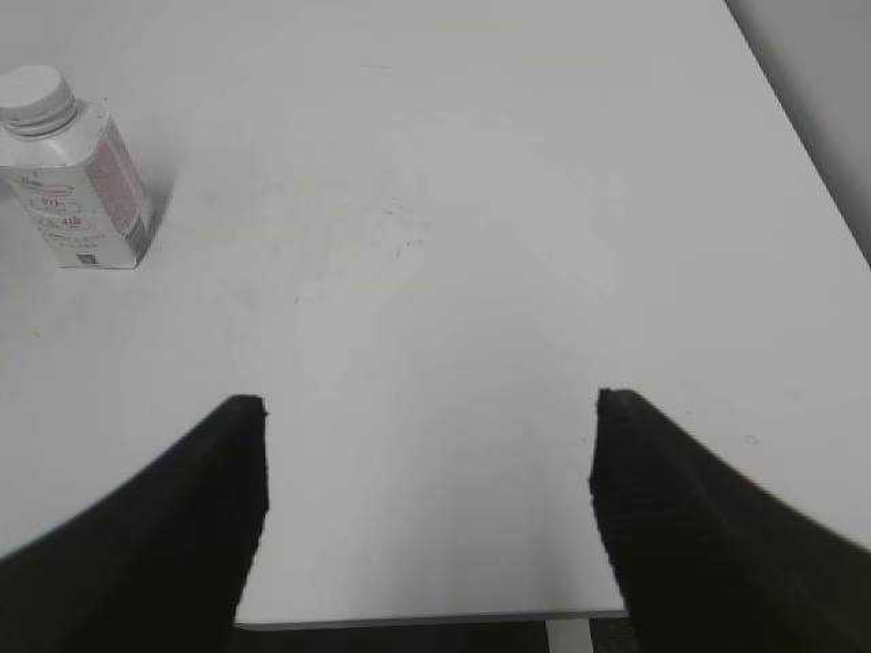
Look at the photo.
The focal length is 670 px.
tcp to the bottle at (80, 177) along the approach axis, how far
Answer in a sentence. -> Ignoring sideways offset, the bottle at (80, 177) is ahead of the fingertips along the approach axis by 284 mm.
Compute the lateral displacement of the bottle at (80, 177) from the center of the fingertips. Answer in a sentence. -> I need to move sideways to line up with the bottle at (80, 177), and the move is 194 mm to the left.
